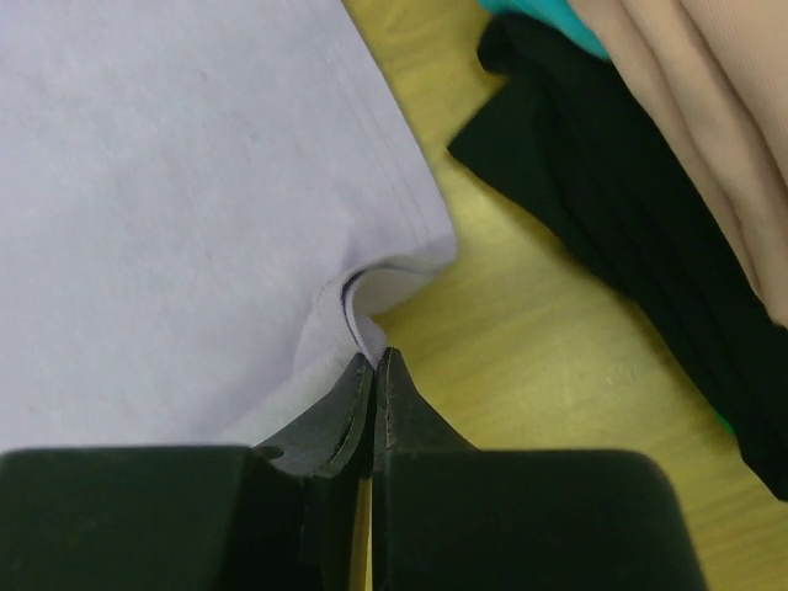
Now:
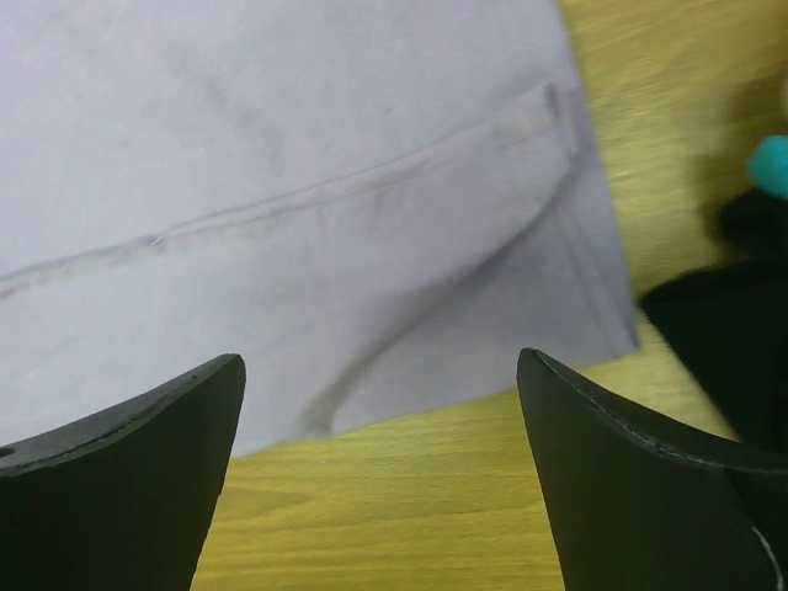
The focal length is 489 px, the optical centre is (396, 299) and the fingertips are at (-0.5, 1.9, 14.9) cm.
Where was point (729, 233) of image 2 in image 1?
[487, 64]
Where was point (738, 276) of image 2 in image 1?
[503, 93]
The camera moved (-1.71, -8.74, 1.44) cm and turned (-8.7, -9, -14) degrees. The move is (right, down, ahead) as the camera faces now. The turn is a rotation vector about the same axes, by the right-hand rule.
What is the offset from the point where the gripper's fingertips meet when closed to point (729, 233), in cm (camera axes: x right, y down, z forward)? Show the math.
In image 1: (487, 64)
Lens distortion: small
Without the rotation = (487, 64) rotated by (8.7, 9, 14) degrees = (655, -7)
Shift in y = -7 - 233 = -240 px
Pixels from centre = -7 - 299 = -306 px
Depth = (focal length · move down - pixels from centre · move ahead) / shift = (489 · (-8.74) - (-306) · 1.44) / (-240) = (-4273.86 - (-440.64)) / (-240) = -3833.22 / (-240) = 16.0 cm
Right of the camera ≈ 11.1 cm
Down from the camera ≈ -2.2 cm
From the fingertips = (right, down, depth) - fingertips = (11.1, -2.2, 16.0) - (-0.5, 1.9, 14.9) = (11.6, -4.1, 1.1) cm
If I closed now, would that point be between the fingertips? no
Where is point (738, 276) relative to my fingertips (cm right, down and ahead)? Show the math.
In image 1: (503, 93)
Lens distortion: small
Without the rotation = (503, 93) rotated by (8.7, 9, 14) degrees = (663, 32)
Shift in y = 32 - 276 = -244 px
Pixels from centre = 32 - 299 = -267 px
Depth = (focal length · move down - pixels from centre · move ahead) / shift = (489 · (-8.74) - (-267) · 1.44) / (-244) = (-4273.86 - (-384.48)) / (-244) = -3889.38 / (-244) = 15.9 cm
Right of the camera ≈ 11.3 cm
Down from the camera ≈ -0.7 cm
From the fingertips = (right, down, depth) - fingertips = (11.3, -0.7, 15.9) - (-0.5, 1.9, 14.9) = (11.8, -2.6, 1.0) cm
If I closed now, would that point be between the fingertips? no
